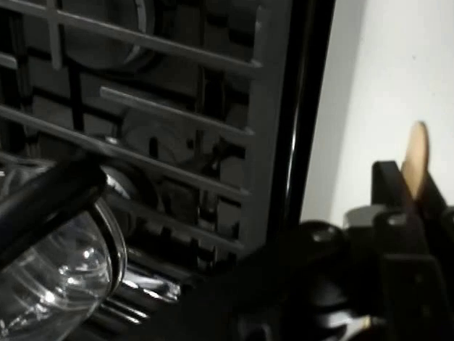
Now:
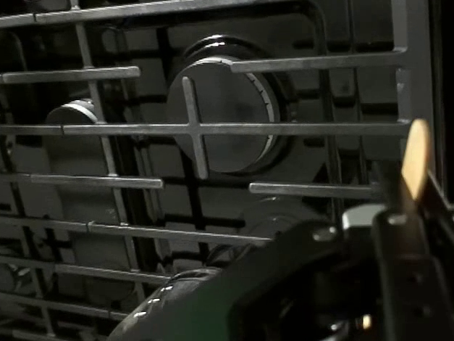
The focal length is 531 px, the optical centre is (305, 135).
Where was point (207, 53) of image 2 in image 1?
out of view
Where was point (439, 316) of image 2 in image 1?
on the gripper
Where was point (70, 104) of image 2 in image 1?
out of view
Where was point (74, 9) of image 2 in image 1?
out of view
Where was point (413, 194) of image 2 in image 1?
on the gripper
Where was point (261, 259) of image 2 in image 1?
on the gripper
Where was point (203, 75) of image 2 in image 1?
out of view
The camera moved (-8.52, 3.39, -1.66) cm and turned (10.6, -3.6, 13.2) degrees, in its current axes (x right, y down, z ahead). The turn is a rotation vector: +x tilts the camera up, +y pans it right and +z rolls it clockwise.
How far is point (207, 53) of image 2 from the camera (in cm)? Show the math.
In image 1: out of view, so can't triangulate
Depth ≈ 47.7 cm
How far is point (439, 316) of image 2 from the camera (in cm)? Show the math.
In image 1: it moves with the camera, so can't triangulate
Depth ≈ 8.8 cm
